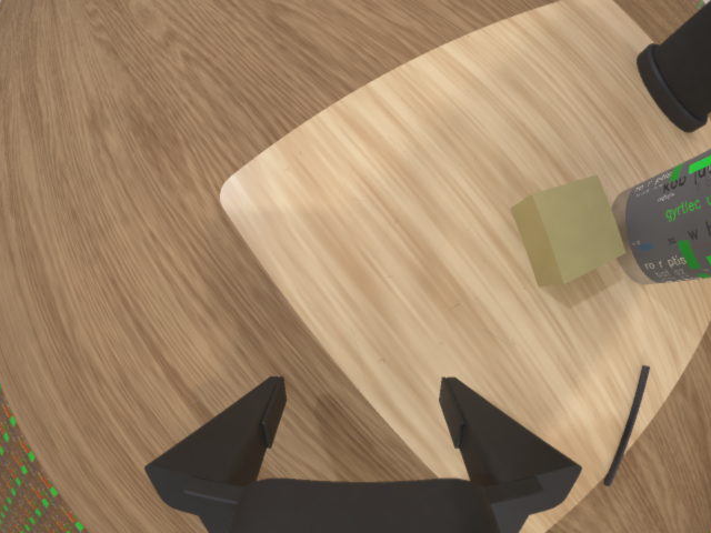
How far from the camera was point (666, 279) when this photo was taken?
12.2 cm

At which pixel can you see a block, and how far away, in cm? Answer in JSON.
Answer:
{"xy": [568, 231], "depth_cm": 12.8}

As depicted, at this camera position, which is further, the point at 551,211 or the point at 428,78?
the point at 428,78

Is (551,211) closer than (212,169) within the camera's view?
Yes

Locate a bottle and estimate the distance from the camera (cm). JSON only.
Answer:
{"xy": [703, 210], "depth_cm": 8.0}

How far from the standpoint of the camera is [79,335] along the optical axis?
0.15 metres

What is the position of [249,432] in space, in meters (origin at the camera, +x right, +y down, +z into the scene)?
(-0.033, 0.051, 0.088)

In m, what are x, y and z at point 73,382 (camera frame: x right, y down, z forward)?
(-0.190, 0.077, 0.149)

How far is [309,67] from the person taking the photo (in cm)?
16.8

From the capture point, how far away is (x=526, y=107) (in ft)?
0.53

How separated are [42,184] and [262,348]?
0.23 m

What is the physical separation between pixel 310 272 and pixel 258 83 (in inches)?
4.69

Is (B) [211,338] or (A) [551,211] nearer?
(A) [551,211]

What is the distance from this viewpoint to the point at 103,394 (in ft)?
0.49

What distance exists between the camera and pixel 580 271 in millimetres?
126

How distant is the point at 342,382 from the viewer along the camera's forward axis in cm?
14.8

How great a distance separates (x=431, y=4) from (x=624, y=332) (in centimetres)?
25.5

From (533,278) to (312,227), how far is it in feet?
0.38

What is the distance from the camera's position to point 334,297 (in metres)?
0.15
